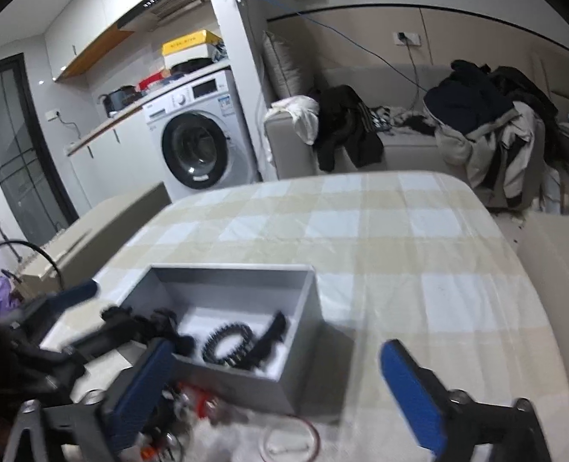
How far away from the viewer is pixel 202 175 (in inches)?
56.73

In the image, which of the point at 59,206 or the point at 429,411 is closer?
the point at 429,411

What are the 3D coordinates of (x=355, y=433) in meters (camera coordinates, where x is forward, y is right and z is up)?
(0.136, 0.051, -0.136)

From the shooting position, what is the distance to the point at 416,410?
64 millimetres

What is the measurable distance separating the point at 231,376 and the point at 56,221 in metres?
2.54

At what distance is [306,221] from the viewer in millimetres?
401

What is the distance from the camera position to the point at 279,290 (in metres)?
0.23

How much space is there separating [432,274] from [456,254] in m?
0.05

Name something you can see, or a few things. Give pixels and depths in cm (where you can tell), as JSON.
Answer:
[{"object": "thin ring", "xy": [291, 443]}, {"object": "box", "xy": [227, 277], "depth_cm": 23.6}]

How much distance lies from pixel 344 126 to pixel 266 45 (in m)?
0.61

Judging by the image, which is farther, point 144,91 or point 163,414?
point 144,91

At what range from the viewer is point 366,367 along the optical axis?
7.11 inches

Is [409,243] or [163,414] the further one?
[409,243]

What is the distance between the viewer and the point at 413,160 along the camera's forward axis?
38.59 inches

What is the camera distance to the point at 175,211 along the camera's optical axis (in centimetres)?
58.9

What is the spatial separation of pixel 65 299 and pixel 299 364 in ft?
0.70

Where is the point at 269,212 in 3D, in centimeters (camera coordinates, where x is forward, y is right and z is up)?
(45.6, -2.6, 3.3)

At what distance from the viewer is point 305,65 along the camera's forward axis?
1312 millimetres
